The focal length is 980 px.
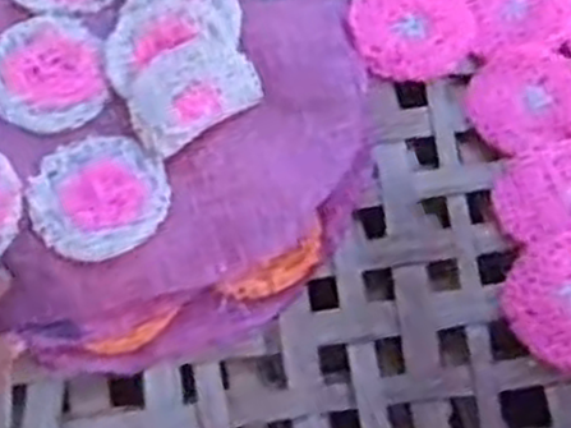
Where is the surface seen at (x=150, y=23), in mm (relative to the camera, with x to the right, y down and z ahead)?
(-83, -117, 604)

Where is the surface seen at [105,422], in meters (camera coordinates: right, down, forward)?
(-0.097, 0.112, 0.526)

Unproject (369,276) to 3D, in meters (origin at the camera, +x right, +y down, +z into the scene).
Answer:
(0.049, 0.036, 0.562)

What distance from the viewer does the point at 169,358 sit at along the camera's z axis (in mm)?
540

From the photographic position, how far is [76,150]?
0.57 metres

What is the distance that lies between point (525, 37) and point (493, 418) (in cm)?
25.0

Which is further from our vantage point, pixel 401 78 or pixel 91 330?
pixel 401 78

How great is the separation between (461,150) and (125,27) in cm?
22.0

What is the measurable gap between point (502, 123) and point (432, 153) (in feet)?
0.15

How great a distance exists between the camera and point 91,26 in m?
0.61

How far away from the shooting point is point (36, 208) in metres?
0.56

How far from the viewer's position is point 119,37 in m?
0.60

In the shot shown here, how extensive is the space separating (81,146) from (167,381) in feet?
0.48

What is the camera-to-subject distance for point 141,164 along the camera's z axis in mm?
570

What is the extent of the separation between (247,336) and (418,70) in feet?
0.67

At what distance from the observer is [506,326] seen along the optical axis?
53.8 centimetres

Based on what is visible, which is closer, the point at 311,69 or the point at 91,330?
the point at 91,330

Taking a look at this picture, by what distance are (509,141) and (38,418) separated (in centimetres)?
31.6

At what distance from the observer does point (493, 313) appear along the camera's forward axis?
0.54 meters

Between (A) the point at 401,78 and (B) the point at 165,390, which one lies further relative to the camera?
(A) the point at 401,78

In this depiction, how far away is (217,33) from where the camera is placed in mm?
596
